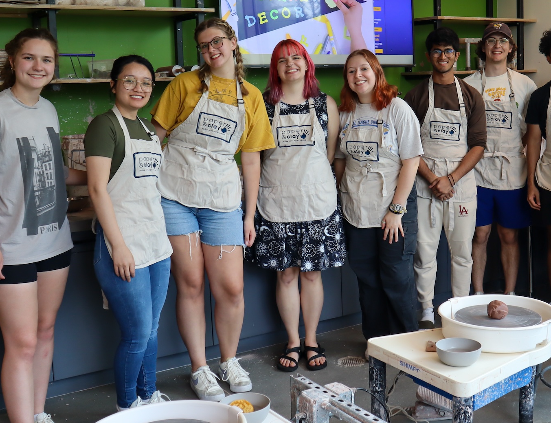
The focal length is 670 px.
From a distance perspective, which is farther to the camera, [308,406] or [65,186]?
[65,186]

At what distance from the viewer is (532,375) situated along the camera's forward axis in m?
2.32

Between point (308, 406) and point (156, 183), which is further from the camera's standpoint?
point (156, 183)

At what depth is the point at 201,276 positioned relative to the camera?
118 inches

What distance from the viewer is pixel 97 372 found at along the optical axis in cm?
324

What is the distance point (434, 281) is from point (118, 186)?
195 centimetres

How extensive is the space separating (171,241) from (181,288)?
225 mm

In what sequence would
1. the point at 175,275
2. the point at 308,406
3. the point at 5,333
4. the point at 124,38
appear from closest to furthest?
1. the point at 308,406
2. the point at 5,333
3. the point at 175,275
4. the point at 124,38

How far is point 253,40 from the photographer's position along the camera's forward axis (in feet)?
13.2

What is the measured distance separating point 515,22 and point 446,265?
2093mm

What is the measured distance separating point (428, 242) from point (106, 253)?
173cm

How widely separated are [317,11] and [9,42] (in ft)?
7.70

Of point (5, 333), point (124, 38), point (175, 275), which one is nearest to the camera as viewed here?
point (5, 333)

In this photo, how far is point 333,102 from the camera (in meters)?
3.25

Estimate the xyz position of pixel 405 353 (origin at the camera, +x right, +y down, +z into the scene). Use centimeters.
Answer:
(42, 46, 216)

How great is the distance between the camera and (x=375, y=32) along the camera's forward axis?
447cm

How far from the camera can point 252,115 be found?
299 centimetres

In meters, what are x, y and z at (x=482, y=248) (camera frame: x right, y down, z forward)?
(1.19, 0.21, 3.79)

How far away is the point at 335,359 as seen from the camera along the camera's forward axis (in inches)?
135

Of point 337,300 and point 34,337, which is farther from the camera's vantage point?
point 337,300

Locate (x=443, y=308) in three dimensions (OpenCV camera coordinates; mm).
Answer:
(571, 330, 2263)

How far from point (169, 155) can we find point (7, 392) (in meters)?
1.11

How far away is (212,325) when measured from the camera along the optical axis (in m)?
3.44
